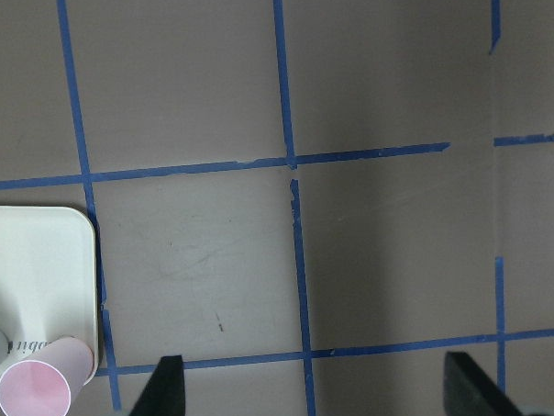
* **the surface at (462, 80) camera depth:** 48.8 cm
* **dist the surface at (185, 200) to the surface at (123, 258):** 10.3 cm
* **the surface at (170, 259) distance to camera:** 51.1 cm
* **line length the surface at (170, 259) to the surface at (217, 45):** 25.4 cm
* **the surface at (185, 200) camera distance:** 50.2 cm
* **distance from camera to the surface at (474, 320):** 52.3 cm
